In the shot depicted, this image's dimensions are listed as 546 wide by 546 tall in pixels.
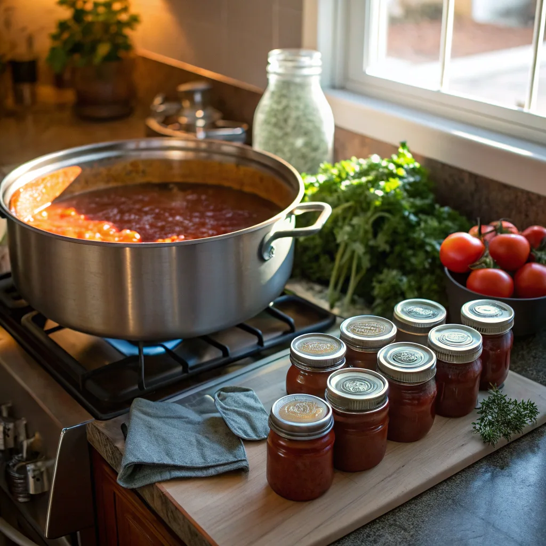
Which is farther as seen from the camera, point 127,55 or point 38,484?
point 127,55

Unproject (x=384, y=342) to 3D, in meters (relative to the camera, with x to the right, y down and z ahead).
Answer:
(0.16, 0.10, 1.00)

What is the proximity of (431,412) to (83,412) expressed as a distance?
0.51 m

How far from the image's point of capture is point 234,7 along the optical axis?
6.61 feet

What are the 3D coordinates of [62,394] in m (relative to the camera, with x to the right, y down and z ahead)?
(-0.33, 0.19, 1.11)

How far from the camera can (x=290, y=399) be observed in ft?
2.88

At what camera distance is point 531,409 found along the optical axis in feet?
3.26

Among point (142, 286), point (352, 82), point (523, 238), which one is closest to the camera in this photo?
point (142, 286)

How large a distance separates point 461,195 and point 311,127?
0.36m

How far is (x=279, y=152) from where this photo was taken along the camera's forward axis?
1.60 m

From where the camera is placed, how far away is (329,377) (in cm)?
91

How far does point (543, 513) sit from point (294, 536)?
311 millimetres

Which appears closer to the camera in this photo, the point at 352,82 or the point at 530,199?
the point at 530,199

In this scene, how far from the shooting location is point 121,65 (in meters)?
2.42

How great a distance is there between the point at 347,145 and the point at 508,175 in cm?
48

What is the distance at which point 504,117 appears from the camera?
145cm

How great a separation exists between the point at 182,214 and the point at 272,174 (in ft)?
0.63

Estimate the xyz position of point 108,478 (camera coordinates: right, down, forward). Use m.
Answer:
(-0.24, 0.30, 1.05)

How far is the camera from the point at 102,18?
2348 millimetres

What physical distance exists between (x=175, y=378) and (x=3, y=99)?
186 cm

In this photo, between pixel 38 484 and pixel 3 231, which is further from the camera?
pixel 3 231

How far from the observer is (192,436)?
970 millimetres

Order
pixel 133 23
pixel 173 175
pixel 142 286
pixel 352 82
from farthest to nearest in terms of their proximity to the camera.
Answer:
1. pixel 133 23
2. pixel 352 82
3. pixel 173 175
4. pixel 142 286
